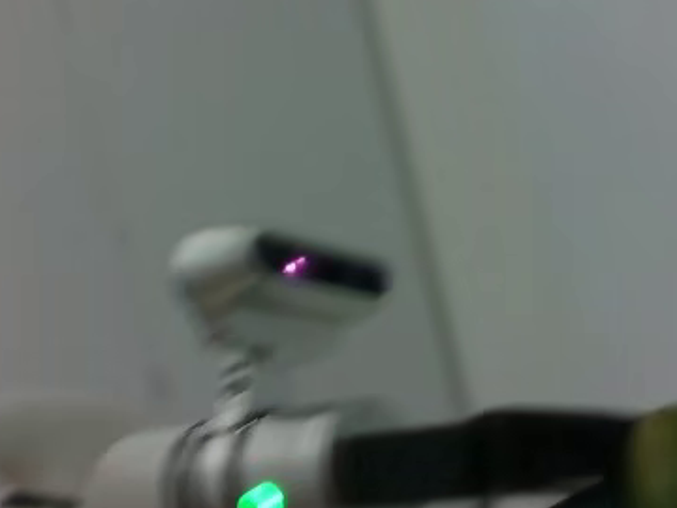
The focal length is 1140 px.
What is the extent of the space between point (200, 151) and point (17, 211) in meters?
0.243

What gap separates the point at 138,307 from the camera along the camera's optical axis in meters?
1.487

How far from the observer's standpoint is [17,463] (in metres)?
0.507

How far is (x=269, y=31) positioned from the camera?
59.26 inches

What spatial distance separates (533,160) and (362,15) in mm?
443

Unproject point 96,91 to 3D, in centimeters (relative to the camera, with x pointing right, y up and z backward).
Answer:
(-31.2, 21.1, -148.6)

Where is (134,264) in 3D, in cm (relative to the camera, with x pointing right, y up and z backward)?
(-26.5, -1.3, -148.7)

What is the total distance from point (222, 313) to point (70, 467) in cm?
9.5

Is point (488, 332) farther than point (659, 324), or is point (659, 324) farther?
point (488, 332)

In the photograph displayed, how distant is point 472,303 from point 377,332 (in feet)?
0.476

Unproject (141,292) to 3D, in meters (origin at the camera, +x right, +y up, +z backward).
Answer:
(-0.255, -0.050, -1.488)

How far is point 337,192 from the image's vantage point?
150.8 cm

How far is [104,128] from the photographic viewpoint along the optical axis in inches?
58.52

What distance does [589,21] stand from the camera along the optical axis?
888 millimetres

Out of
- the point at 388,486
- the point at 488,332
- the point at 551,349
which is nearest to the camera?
the point at 388,486

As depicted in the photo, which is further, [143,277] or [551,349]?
[143,277]

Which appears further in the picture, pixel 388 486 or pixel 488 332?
pixel 488 332

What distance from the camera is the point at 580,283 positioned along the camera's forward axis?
1030 millimetres

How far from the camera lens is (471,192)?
136.6cm

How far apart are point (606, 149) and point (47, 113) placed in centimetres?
82.3

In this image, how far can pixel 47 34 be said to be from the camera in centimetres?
148.2

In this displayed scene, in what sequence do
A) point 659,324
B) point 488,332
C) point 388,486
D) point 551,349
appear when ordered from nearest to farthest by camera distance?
point 388,486 < point 659,324 < point 551,349 < point 488,332

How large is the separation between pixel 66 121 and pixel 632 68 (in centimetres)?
85.6
